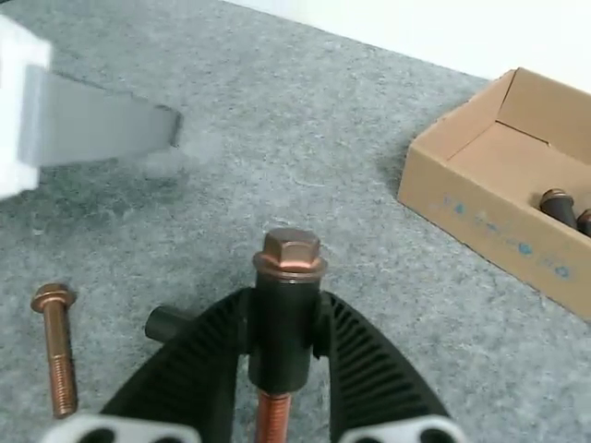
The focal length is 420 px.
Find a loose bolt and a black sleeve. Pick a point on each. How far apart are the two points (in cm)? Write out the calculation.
Loose bolt: pixel (55, 346), depth ≈ 21.7 cm
Black sleeve: pixel (282, 318), depth ≈ 11.4 cm
Offset across the image ≈ 12.9 cm
Depth offset = 21.7 - 11.4 = 10.3 cm
Straight-line distance = sqrt(offset across the image^2 + depth offset^2) = sqrt(12.9^2 + 10.3^2) = 16.5 cm
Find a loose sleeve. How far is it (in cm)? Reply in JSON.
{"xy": [168, 323], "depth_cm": 22.2}
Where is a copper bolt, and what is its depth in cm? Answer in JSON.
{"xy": [291, 252], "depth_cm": 11.3}
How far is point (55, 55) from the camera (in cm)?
44.9
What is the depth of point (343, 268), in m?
0.26
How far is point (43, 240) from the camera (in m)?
0.27
